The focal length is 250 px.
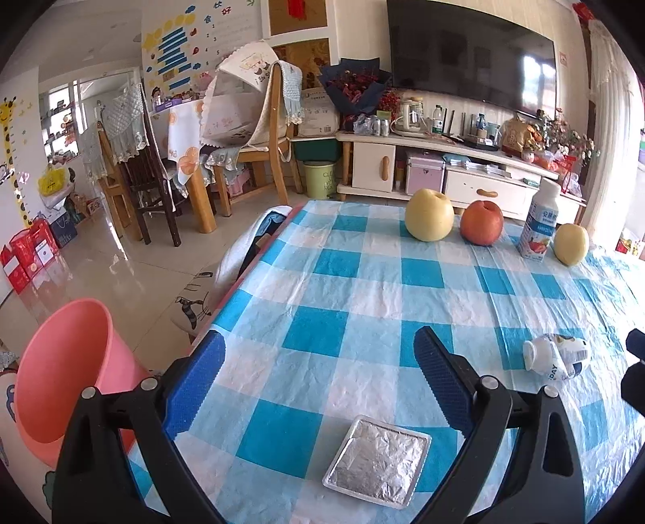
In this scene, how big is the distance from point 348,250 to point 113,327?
31.5cm

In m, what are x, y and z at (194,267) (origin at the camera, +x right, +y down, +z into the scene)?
(-0.614, 0.018, 1.110)

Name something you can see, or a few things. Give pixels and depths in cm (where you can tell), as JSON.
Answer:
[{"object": "pink bin", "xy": [68, 375]}, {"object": "checked tablecloth", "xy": [350, 282], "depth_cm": 29.2}, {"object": "flat foil tray", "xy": [377, 462], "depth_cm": 12.5}]

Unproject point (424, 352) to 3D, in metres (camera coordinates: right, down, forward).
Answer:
(0.047, 0.039, 0.098)

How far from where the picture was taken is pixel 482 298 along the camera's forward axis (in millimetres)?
251

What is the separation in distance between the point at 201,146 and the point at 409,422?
1445 millimetres

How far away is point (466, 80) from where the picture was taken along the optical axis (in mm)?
1006

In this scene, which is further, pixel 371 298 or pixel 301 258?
pixel 301 258

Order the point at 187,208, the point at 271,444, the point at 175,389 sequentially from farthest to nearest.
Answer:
the point at 187,208 > the point at 271,444 > the point at 175,389

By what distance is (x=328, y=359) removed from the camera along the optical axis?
0.689ft

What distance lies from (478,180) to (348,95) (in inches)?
34.71

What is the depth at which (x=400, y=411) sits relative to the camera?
0.164 m

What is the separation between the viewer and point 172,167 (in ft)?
3.461

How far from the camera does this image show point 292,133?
56.87 inches

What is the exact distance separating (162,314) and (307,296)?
2.915 feet

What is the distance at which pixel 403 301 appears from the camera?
26.1cm

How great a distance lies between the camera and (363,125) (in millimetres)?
1191

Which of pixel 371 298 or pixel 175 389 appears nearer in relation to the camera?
pixel 175 389
